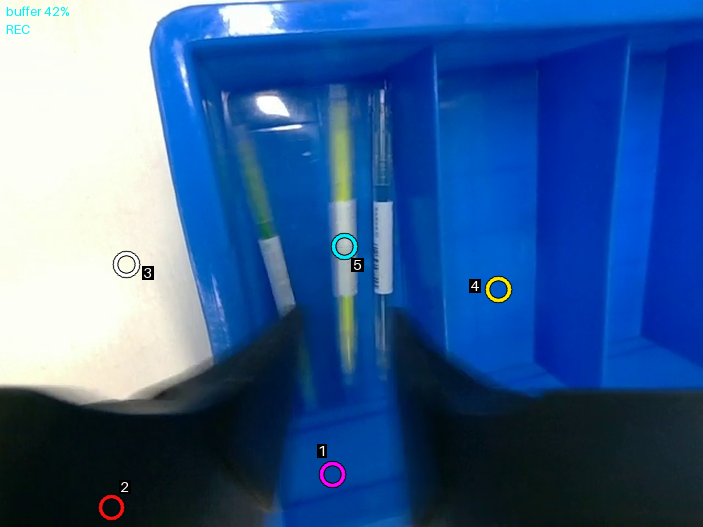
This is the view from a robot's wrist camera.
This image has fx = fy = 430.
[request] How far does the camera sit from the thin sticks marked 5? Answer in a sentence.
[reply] From the viewpoint of this photo, the thin sticks marked 5 is 8.7 inches away.
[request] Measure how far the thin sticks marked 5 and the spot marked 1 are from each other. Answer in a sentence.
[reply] The straight-line distance between the thin sticks marked 5 and the spot marked 1 is 4.3 inches.
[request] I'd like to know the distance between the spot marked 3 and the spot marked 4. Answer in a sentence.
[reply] The vector from the spot marked 3 to the spot marked 4 has a length of 7.8 inches.
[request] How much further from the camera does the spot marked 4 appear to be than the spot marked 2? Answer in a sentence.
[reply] From the viewpoint, the spot marked 4 is farther than the spot marked 2 by approximately 8.0 inches.
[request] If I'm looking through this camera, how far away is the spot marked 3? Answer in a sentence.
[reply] In camera coordinates, the spot marked 3 has a depth of 8.1 inches.
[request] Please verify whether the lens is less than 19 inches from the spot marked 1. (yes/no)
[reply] yes
